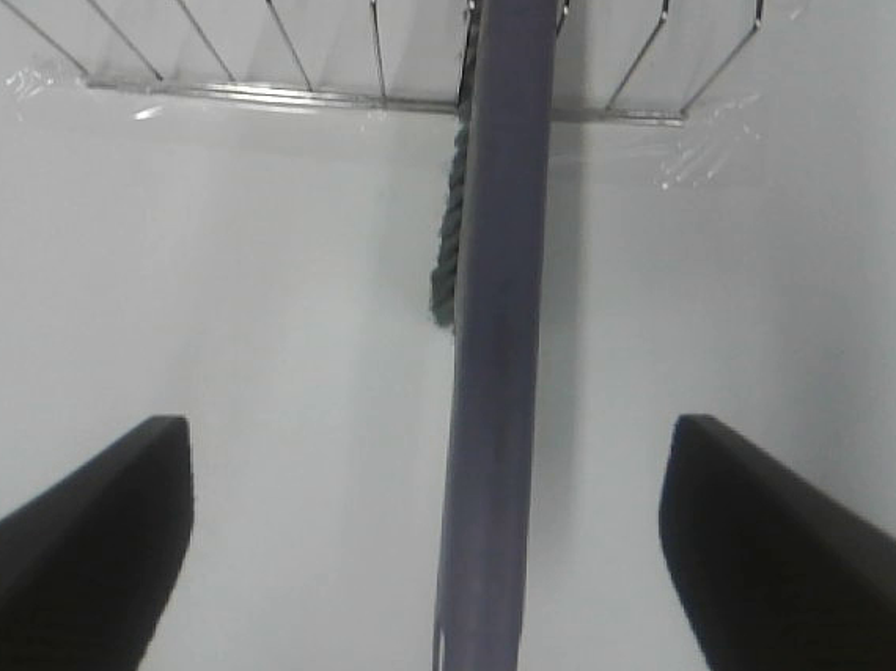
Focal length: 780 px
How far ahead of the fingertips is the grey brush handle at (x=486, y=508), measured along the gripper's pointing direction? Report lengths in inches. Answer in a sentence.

It's 4.0 inches.

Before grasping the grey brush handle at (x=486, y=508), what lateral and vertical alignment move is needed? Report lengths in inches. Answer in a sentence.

Move 0.8 inches right and 3.4 inches down to align with the grey brush handle at (x=486, y=508).

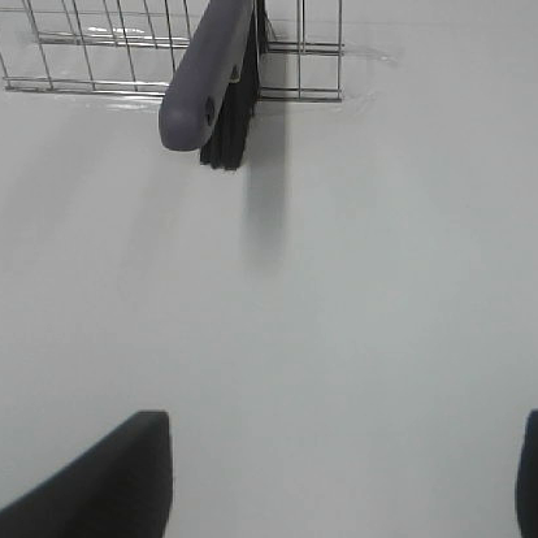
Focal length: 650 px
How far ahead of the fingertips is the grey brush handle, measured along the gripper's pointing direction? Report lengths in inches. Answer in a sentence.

It's 12.5 inches.

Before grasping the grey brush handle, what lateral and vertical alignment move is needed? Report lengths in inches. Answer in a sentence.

Move 3.0 inches left and 2.4 inches up to align with the grey brush handle.

